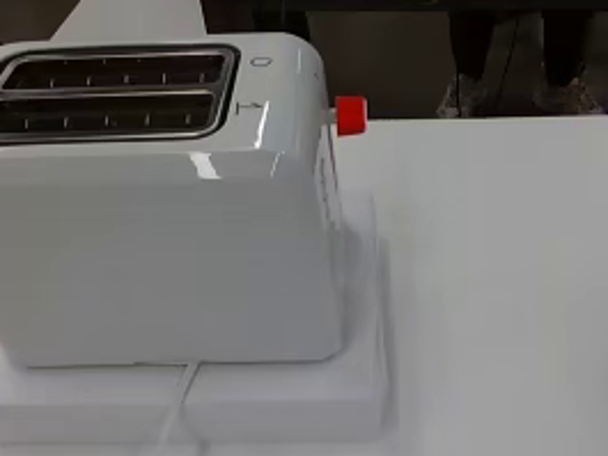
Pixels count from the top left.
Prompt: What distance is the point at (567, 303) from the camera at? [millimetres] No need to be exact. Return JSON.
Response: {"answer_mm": 570}

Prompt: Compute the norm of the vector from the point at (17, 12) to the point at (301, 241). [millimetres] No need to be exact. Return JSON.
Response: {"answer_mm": 2847}

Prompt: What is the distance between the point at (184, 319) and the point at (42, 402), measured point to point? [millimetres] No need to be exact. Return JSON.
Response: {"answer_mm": 121}

